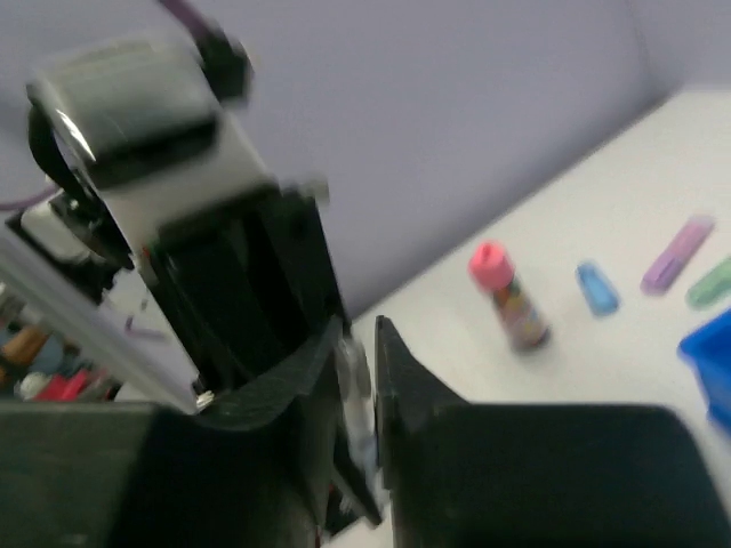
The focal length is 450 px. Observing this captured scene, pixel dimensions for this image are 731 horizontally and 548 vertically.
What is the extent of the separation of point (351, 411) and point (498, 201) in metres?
0.709

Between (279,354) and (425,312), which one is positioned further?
(425,312)

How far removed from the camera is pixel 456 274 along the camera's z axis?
2.115ft

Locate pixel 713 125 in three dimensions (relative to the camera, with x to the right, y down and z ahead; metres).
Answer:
(0.431, -0.186, 0.565)

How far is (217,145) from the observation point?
15.9 centimetres

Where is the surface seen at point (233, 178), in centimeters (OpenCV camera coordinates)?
(-5.0, -3.3, 15.8)

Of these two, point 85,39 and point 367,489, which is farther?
point 85,39

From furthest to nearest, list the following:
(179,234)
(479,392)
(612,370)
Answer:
(479,392) > (612,370) > (179,234)

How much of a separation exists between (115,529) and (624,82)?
0.950 meters

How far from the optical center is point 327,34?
62.9 centimetres

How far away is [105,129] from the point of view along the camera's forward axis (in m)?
0.137

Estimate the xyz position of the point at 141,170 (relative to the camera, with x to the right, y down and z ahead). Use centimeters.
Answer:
(-7.9, -3.4, 14.9)

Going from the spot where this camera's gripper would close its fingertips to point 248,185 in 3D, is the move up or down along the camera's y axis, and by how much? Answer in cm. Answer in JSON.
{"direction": "up", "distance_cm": 4.9}

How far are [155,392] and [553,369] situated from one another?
62.5 cm

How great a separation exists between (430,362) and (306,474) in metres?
0.476

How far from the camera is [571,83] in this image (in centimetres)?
75.8

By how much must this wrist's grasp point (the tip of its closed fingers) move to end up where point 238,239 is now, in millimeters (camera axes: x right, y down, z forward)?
(-42, -30, 8)

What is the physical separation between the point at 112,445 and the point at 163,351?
78.9 centimetres

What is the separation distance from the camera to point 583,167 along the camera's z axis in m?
0.659

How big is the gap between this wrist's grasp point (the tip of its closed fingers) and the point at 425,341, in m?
0.438

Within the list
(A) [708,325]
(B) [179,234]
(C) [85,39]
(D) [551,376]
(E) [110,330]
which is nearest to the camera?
(B) [179,234]

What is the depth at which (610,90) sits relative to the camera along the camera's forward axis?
78.3 cm

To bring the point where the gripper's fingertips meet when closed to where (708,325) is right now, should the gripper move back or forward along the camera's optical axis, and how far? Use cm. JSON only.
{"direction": "forward", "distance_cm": 16.4}

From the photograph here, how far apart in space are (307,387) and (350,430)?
75mm

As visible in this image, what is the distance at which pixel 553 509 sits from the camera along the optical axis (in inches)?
1.15

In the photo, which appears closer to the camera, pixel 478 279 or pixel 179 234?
pixel 179 234

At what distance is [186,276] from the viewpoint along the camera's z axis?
5.80 inches
